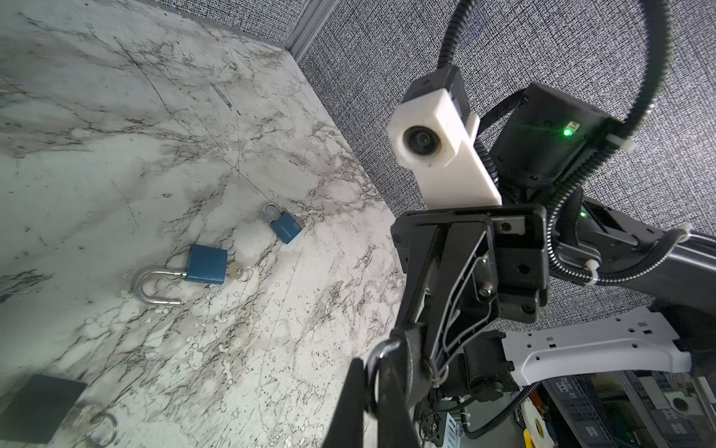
Tell me the sideways offset of the closed blue padlock seen at (286, 230) relative to the end effector. Give it in cm. Tell me briefly.

Estimate: 11.4 cm left.

I need to line up with the open blue padlock seen at (205, 265). How far sideways? Give it in cm. Tell me briefly.

Approximately 16.8 cm left.

What's the approach distance from the fingertips to the closed blue padlock seen at (286, 230)? Give it in cm. Tell me briefly.

It's 26.1 cm.

What's the approach distance from the fingertips to the open blue padlock seen at (205, 265)? Give it in cm. Tell me briefly.

Looks like 15.9 cm.

